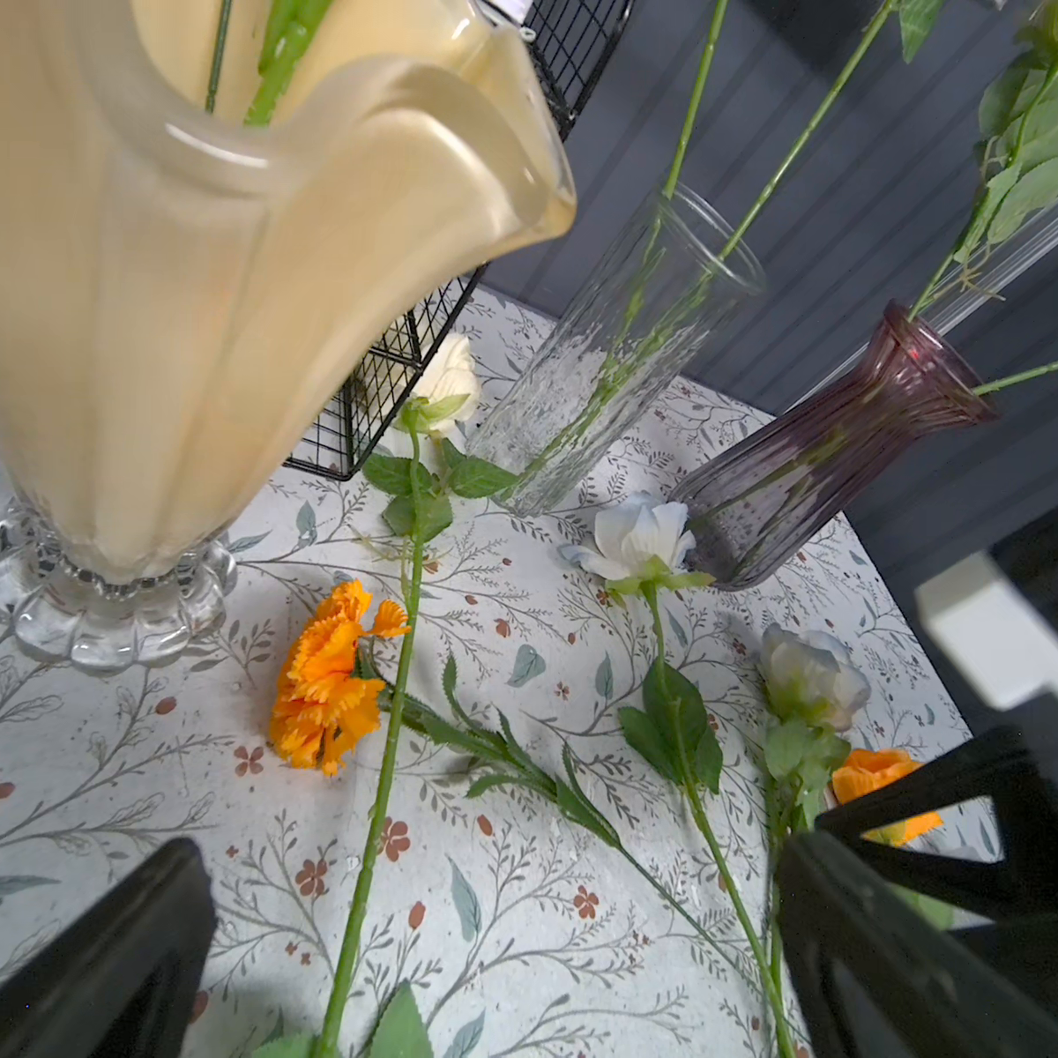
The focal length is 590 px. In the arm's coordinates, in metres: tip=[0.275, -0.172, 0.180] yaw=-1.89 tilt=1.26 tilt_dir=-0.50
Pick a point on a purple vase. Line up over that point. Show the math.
Purple vase: pixel (763, 497)
Going straight down, the gripper lands at: (245, 991)
Error right in the image ≈ 0.291 m
Error up in the image ≈ 0.297 m
Image right, in the arm's axes = (cos(yaw), sin(yaw)) = (cos(-1.89), sin(-1.89)) = (-0.314, -0.949)
Image up, in the arm's axes = (-sin(yaw), cos(yaw)) = (0.949, -0.314)
Move = error right × image right + error up × image up = 0.291 × (-0.314, -0.949) + 0.297 × (0.949, -0.314) = (0.190, -0.369) m
Goal = tip + move = (0.275, -0.172) + (0.190, -0.369) = (0.465, -0.541) m
Distance to move = √(0.190² + (-0.369)²) = 0.415 m
Lined up already (within 0.02 m)? 0.415 ≥ 0.02, so no
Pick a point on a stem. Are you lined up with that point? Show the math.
Stem: pixel (380, 799)
Going straight down, the gripper lands at: (245, 991)
Error right in the image ≈ 0.034 m
Error up in the image ≈ 0.061 m
Image right, in the arm's axes = (cos(yaw), sin(yaw)) = (cos(-1.89), sin(-1.89)) = (-0.314, -0.949)
Image up, in the arm's axes = (-sin(yaw), cos(yaw)) = (0.949, -0.314)
Move = error right × image right + error up × image up = 0.034 × (-0.314, -0.949) + 0.061 × (0.949, -0.314) = (0.047, -0.051) m
Goal = tip + move = (0.275, -0.172) + (0.047, -0.051) = (0.322, -0.223) m
Distance to move = √(0.047² + (-0.051)²) = 0.069 m
Lined up (within 0.02 m)? 0.069 ≥ 0.02, so no
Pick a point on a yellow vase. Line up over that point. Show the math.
Yellow vase: pixel (175, 266)
Going straight down, the gripper lands at: (245, 991)
Error right in the image ≈ -0.075 m
Error up in the image ≈ 0.069 m
Image right, in the arm's axes = (cos(yaw), sin(yaw)) = (cos(-1.89), sin(-1.89)) = (-0.314, -0.949)
Image up, in the arm's axes = (-sin(yaw), cos(yaw)) = (0.949, -0.314)
Move = error right × image right + error up × image up = -0.075 × (-0.314, -0.949) + 0.069 × (0.949, -0.314) = (0.089, 0.050) m
Goal = tip + move = (0.275, -0.172) + (0.089, 0.050) = (0.364, -0.122) m
Distance to move = √(0.089² + 0.050²) = 0.102 m
Lined up already (within 0.02 m)? 0.102 ≥ 0.02, so no
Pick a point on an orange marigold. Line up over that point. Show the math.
Orange marigold: pixel (327, 703)
Going straight down, the gripper lands at: (245, 991)
Error right in the image ≈ -0.001 m
Error up in the image ≈ 0.082 m
Image right, in the arm's axes = (cos(yaw), sin(yaw)) = (cos(-1.89), sin(-1.89)) = (-0.314, -0.949)
Image up, in the arm's axes = (-sin(yaw), cos(yaw)) = (0.949, -0.314)
Move = error right × image right + error up × image up = -0.001 × (-0.314, -0.949) + 0.082 × (0.949, -0.314) = (0.078, -0.025) m
Goal = tip + move = (0.275, -0.172) + (0.078, -0.025) = (0.353, -0.197) m
Distance to move = √(0.078² + (-0.025)²) = 0.082 m
Lined up already (within 0.02 m)? 0.082 ≥ 0.02, so no
